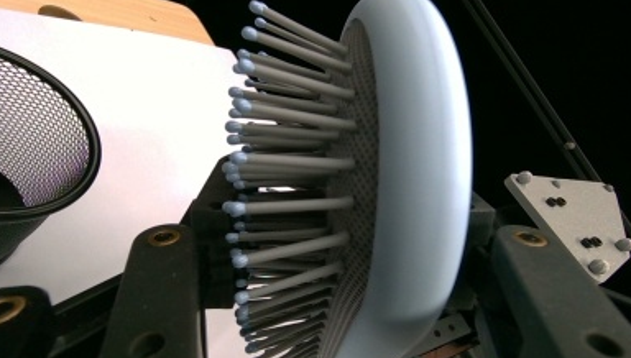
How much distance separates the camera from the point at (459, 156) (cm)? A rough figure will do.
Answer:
6 cm
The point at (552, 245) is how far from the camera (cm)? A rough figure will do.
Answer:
8 cm
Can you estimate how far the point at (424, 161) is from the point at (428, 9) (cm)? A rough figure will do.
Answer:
3 cm
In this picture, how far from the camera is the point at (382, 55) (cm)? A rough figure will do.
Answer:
7 cm
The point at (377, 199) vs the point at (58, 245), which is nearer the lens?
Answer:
the point at (377, 199)
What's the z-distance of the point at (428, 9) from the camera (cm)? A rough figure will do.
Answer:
7 cm
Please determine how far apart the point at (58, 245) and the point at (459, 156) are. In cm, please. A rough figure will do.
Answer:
27 cm
